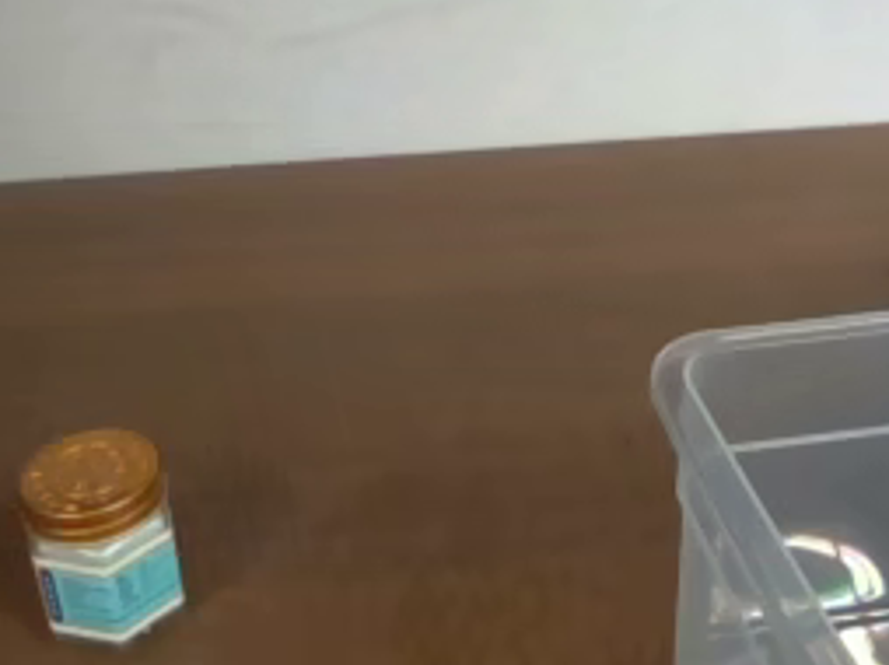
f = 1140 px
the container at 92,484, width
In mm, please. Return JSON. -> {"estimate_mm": 36}
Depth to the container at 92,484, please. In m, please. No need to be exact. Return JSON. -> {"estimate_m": 0.31}
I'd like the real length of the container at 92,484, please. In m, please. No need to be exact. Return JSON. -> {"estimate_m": 0.06}
